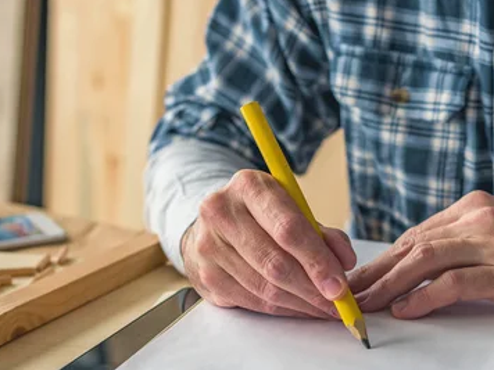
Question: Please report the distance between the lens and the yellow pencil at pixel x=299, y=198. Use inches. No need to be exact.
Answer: 36

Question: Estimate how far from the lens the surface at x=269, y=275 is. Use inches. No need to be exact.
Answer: 35

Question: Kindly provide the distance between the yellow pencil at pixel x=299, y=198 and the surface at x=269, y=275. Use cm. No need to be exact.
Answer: 6

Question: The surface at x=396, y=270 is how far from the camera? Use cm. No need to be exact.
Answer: 90

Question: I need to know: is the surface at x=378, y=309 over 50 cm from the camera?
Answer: yep

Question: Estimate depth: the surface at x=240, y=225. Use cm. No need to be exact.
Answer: 92

